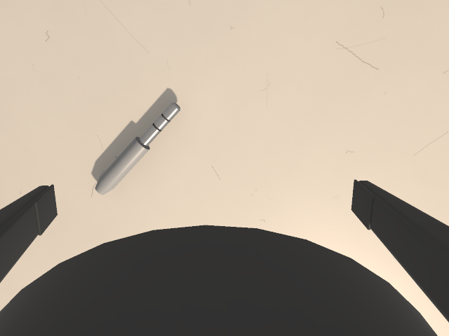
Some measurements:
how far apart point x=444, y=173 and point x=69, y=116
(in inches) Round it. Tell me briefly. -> About 9 inches.
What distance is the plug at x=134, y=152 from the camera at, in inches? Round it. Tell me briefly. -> 10 inches or so.
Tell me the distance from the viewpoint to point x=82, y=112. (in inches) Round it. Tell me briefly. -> 10 inches, roughly.
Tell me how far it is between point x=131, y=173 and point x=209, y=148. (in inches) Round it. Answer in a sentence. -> That's roughly 2 inches.
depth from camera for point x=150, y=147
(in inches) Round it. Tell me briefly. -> About 10 inches.
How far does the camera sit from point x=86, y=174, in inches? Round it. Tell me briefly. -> 10 inches or so.
